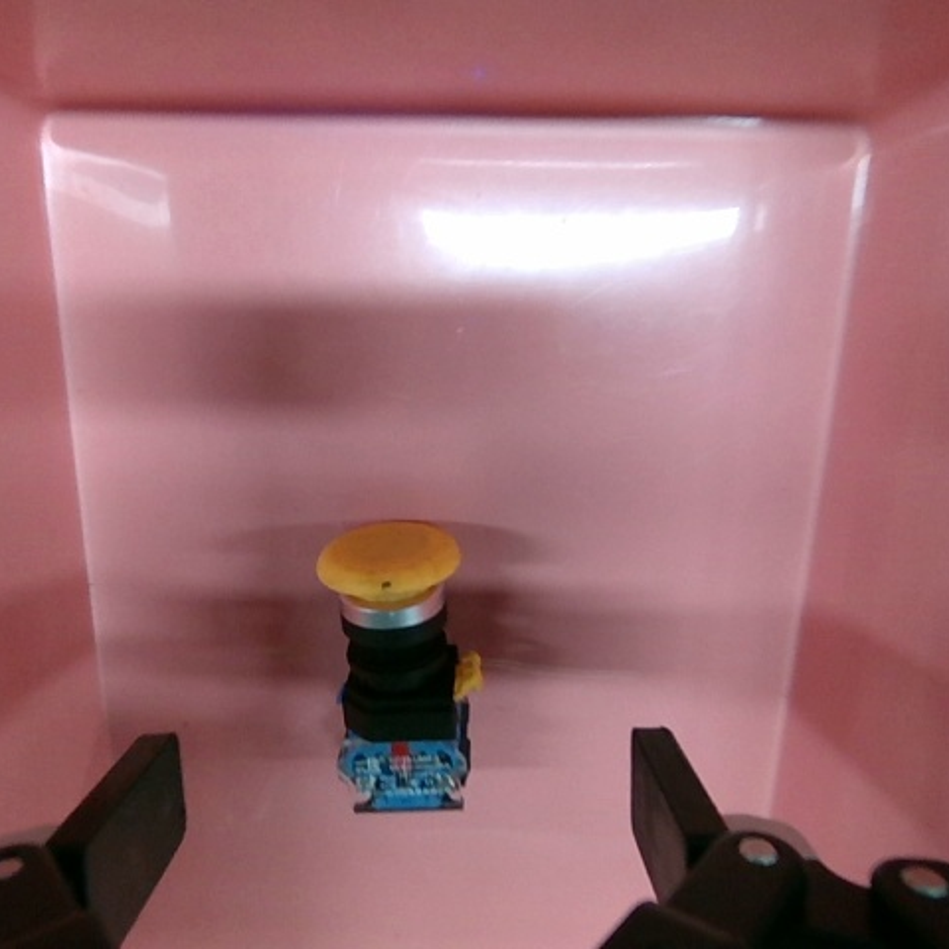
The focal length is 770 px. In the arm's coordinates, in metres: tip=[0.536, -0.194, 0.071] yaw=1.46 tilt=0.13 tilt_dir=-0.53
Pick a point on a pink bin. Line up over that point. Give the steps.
Pink bin: pixel (685, 301)
Going straight down, the gripper lands at: (427, 655)
Offset right in the image ≈ 0.070 m
Offset up in the image ≈ 0.093 m
Image right, in the arm's axes = (cos(yaw), sin(yaw)) = (cos(1.46), sin(1.46)) = (0.111, 0.994)
Image up, in the arm's axes = (-sin(yaw), cos(yaw)) = (-0.994, 0.111)
Move = offset right · image right + offset up · image up = 0.070 · (0.111, 0.994) + 0.093 · (-0.994, 0.111) = (-0.085, 0.080) m
New position = tip + move = (0.536, -0.194) + (-0.085, 0.080) = (0.451, -0.114) m
Distance to move = √((-0.085)² + 0.080²) = 0.117 m
Lined up before moving (within 0.02 m)? 0.117 ≥ 0.02, so no
